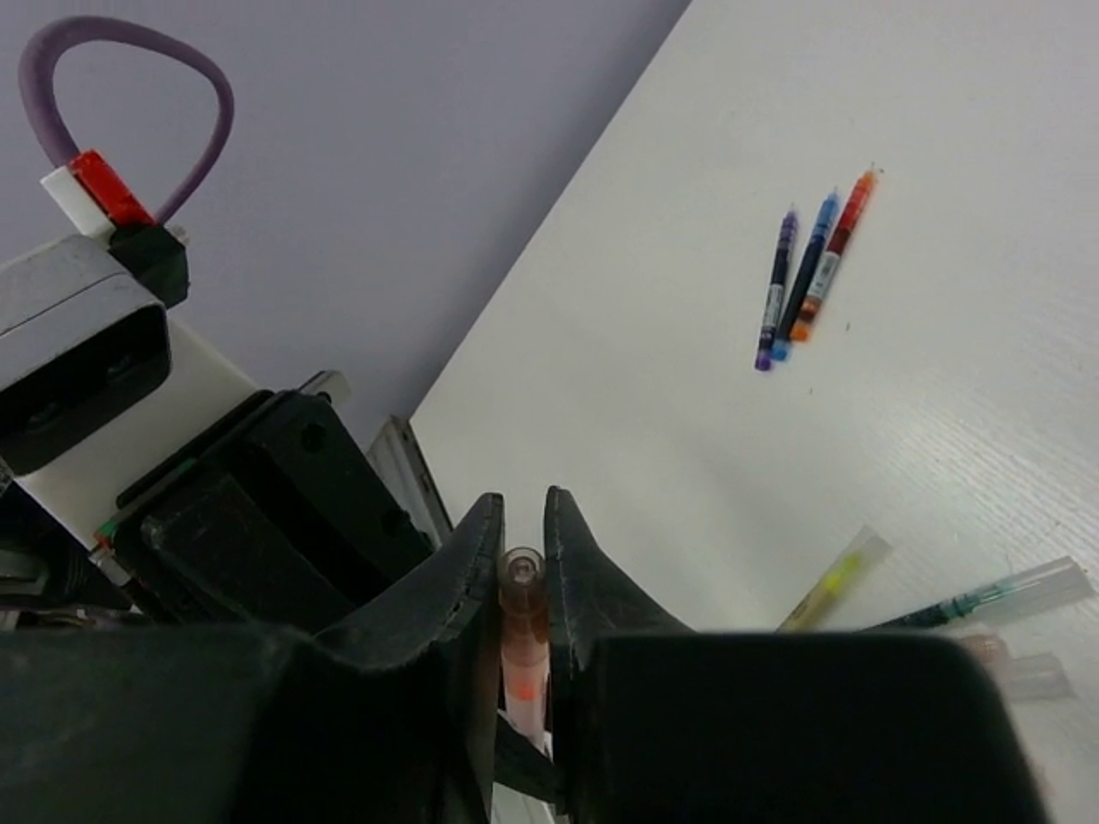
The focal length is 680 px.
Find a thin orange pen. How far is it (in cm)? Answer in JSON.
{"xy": [830, 261], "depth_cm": 41.4}
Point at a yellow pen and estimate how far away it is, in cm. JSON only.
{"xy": [868, 548], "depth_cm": 34.4}
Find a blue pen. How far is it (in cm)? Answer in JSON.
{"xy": [830, 206], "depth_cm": 43.1}
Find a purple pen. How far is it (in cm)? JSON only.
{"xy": [787, 232], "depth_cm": 45.0}
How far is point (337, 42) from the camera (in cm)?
58.7
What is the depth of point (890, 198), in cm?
40.4
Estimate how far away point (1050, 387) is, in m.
0.308
